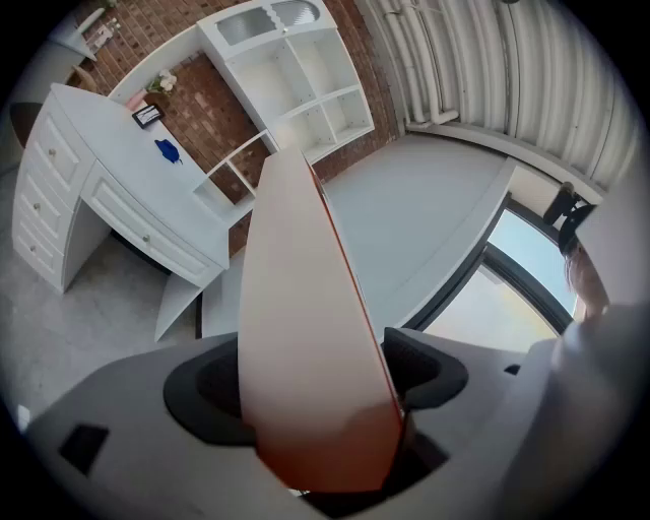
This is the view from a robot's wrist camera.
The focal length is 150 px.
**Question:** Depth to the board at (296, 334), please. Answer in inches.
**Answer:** 2.8 inches from the camera.

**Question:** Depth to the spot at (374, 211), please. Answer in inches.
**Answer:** 32.5 inches from the camera.

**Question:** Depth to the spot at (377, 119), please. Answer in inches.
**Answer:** 42.1 inches from the camera.

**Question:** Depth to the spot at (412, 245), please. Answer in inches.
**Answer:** 24.5 inches from the camera.

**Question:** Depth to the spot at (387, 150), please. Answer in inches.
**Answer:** 47.4 inches from the camera.

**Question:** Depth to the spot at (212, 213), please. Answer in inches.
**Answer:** 27.0 inches from the camera.

